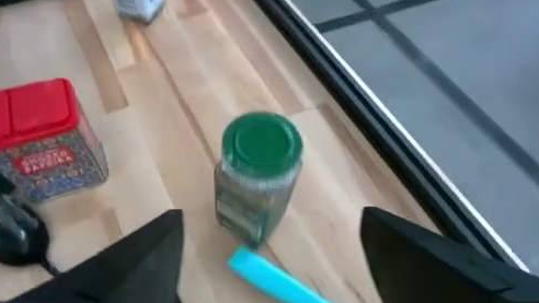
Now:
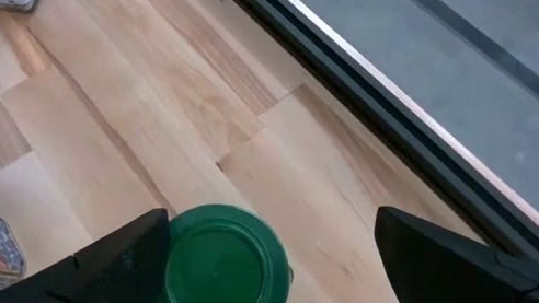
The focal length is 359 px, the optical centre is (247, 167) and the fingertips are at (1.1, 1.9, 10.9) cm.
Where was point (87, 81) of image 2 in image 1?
[175, 72]
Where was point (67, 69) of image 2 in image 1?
[164, 62]
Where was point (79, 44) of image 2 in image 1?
[175, 49]
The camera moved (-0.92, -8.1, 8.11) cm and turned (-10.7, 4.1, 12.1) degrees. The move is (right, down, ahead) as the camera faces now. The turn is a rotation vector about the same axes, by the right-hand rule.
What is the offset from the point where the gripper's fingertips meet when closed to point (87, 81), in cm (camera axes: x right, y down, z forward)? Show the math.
Match in image 1: (175, 72)
Lens distortion: small
With the camera's turn undone = (175, 72) rotated by (10.7, -4.1, -12.1) degrees = (115, 16)
Parallax in y = 16 − 81 = -65 px
Pixels from centre = 16 − 167 = -151 px
Depth = (focal length × move down − pixels from centre × move ahead) ÷ parallax = (359 × (-8.1) − (-151) × 8.11) ÷ (-65) = (-2907.9 − (-1224.61)) ÷ (-65) = -1683.29 ÷ (-65) = 25.9 cm
Right of the camera = (x − centre x) × depth ÷ focal length = (87 − 247) × 25.9 ÷ 359 = -11.5 cm
Down from the camera = (y − centre y) × depth ÷ focal length = (81 − 167) × 25.9 ÷ 359 = -6.2 cm
From the fingertips = (right, down, depth) − fingertips = (-11.5, -6.2, 25.9) − (1.1, 1.9, 10.9) = (-12.6, -8.1, 15.0) cm
Between the fingers? no
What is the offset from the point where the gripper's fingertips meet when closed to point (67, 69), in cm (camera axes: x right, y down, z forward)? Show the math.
Match in image 1: (164, 62)
Lens distortion: small
With the camera's turn undone = (164, 62) rotated by (10.7, -4.1, -12.1) degrees = (100, 6)
Parallax in y = 6 − 69 = -63 px
Pixels from centre = 6 − 167 = -161 px
Depth = (focal length × move down − pixels from centre × move ahead) ÷ parallax = (359 × (-8.1) − (-161) × 8.11) ÷ (-63) = (-2907.9 − (-1305.71)) ÷ (-63) = -1602.19 ÷ (-63) = 25.4 cm
Right of the camera ≈ -12.9 cm
Down from the camera ≈ -7.0 cm
From the fingertips = (right, down, depth) − fingertips = (-12.9, -7.0, 25.4) − (1.1, 1.9, 10.9) = (-14.0, -8.9, 14.5) cm
Between the fingers? no
